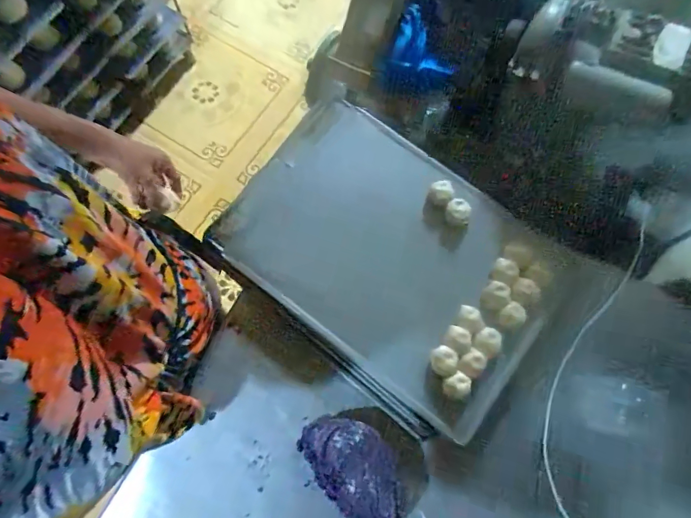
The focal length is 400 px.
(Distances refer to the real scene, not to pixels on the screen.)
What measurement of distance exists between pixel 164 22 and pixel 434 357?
1534 millimetres

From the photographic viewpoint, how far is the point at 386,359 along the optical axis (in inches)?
23.60

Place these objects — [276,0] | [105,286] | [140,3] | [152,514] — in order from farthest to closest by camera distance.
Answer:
[276,0] → [140,3] → [152,514] → [105,286]

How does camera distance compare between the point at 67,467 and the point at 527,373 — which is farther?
the point at 527,373

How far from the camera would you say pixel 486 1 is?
0.739 m

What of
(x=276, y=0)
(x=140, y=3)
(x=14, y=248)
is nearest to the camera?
(x=14, y=248)

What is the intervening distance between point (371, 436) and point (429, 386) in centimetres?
10.5

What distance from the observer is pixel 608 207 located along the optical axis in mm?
674

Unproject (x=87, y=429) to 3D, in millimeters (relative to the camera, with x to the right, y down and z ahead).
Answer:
(-181, 120, 284)

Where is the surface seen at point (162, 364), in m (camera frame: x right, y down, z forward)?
(-0.200, 0.116, 0.444)

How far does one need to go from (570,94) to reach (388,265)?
14.47 inches

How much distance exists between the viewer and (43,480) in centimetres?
23.7

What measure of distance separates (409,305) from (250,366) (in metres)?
0.260

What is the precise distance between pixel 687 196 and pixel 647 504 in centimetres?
44.2

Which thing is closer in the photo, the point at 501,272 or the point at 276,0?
the point at 501,272

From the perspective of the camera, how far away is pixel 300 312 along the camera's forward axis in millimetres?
608

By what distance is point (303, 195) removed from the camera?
654mm

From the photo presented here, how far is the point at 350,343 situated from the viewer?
0.608 meters

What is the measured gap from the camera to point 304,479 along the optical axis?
570 millimetres

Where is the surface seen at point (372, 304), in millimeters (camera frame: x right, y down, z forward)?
(42, 70, 625)

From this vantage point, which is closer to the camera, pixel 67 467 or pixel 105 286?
pixel 67 467

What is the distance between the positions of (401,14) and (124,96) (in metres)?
1.132

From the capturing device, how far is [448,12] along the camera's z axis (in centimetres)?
76.6
